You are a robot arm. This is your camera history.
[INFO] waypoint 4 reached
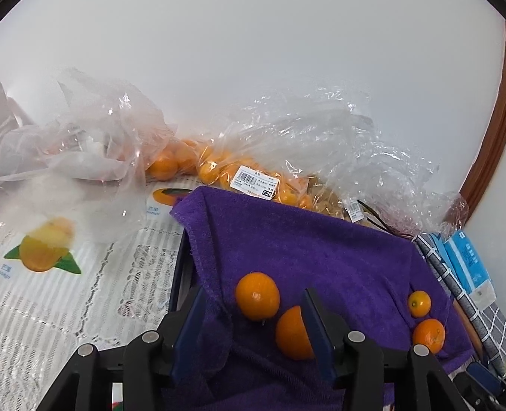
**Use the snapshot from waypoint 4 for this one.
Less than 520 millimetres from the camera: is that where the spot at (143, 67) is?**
yes

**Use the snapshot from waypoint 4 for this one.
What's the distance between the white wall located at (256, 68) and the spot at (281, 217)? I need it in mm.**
242 millimetres

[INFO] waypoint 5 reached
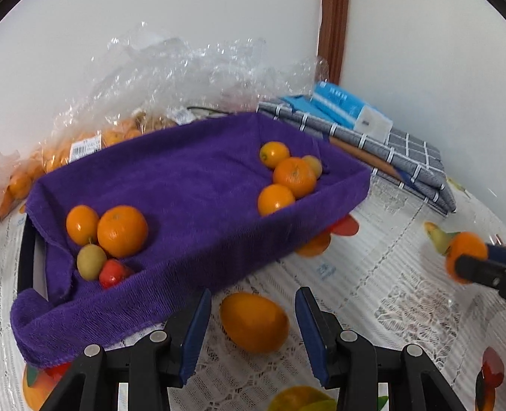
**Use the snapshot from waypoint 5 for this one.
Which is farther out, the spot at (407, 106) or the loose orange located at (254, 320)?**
the spot at (407, 106)

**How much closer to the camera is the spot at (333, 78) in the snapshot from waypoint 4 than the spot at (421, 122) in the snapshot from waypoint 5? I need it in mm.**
124 millimetres

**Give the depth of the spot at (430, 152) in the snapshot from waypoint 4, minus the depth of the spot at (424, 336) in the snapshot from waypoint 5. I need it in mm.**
306 millimetres

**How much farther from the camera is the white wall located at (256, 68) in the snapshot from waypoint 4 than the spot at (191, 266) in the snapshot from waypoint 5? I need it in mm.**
199 millimetres

